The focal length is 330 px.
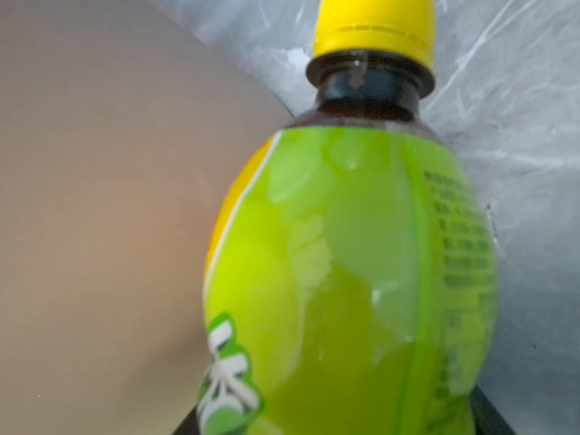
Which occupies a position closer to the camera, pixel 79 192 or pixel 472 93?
pixel 79 192

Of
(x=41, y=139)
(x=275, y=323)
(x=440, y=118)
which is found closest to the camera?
(x=275, y=323)

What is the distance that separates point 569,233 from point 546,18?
76 millimetres

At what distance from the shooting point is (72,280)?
0.086 metres

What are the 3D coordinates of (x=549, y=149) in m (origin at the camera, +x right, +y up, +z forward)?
(0.093, 0.023, 0.105)

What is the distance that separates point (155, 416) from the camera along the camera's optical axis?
0.122m

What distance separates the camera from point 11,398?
0.273ft

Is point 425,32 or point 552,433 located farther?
point 552,433

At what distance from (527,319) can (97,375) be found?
0.130m

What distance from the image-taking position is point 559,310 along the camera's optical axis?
0.328 ft

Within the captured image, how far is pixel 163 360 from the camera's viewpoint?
111 millimetres

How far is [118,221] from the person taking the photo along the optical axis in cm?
9.2

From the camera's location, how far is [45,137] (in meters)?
0.083

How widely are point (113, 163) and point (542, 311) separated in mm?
137

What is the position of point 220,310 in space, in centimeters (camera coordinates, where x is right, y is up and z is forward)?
(-1.2, -1.6, 6.7)

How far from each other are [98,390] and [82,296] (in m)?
0.027

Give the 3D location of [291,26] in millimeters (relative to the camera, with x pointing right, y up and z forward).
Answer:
(2, 106, 195)

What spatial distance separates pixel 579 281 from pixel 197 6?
0.290 m

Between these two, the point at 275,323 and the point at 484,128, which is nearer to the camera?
the point at 275,323

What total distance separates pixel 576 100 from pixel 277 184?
113 mm

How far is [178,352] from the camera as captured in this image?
0.115 metres

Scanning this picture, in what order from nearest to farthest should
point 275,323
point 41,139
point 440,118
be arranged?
point 275,323 < point 41,139 < point 440,118

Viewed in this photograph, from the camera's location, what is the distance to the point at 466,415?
6.5 centimetres
